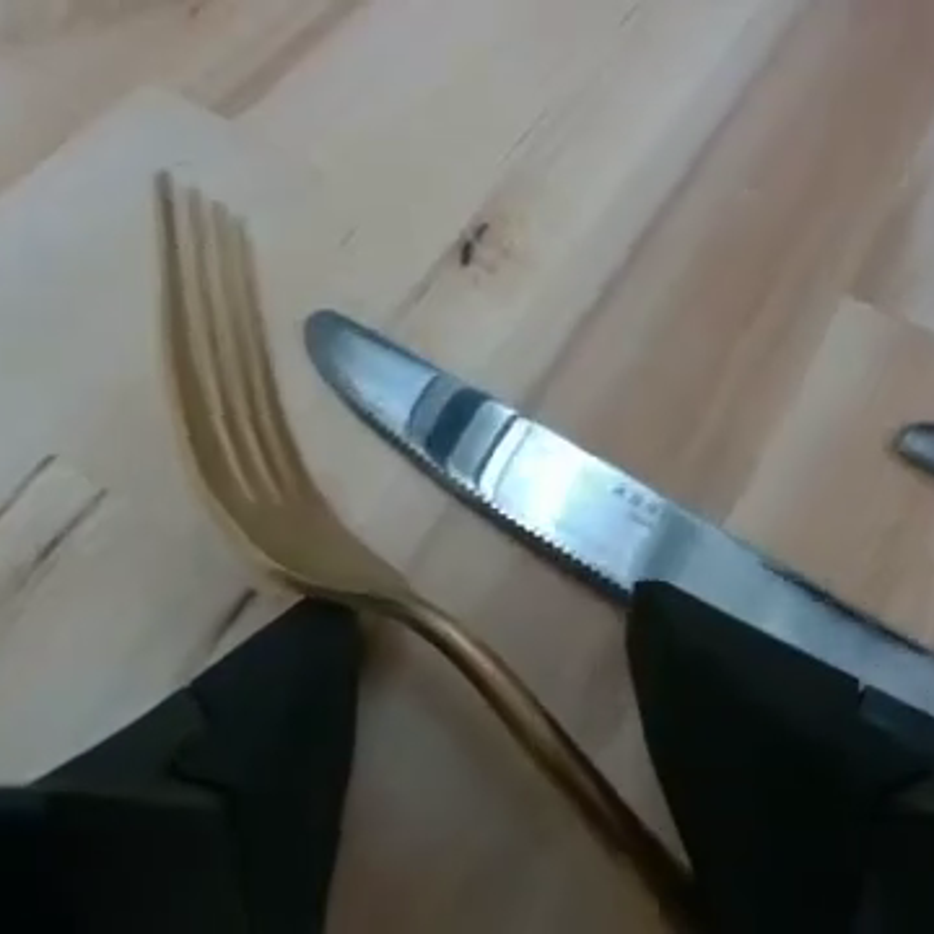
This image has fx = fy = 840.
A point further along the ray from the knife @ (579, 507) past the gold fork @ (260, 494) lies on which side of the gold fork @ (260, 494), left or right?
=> left
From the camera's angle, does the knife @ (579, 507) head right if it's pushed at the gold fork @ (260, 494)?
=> no
